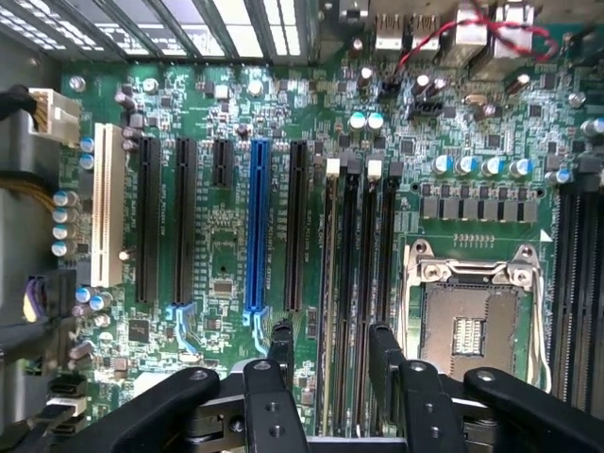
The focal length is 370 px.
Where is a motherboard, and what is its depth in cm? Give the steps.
Location: (252, 197)
Endpoints: (63, 220), (555, 246)
Span in pixels = √((555 - 63)² + (246 - 220)²) = 493 px
True span ≈ 26.7 cm
Depth = focal length · true span / span in pixels = 370 · 26.7 / 493 = 20.0 cm
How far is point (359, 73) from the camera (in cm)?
19.9
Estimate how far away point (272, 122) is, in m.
0.202
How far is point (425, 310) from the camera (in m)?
0.199
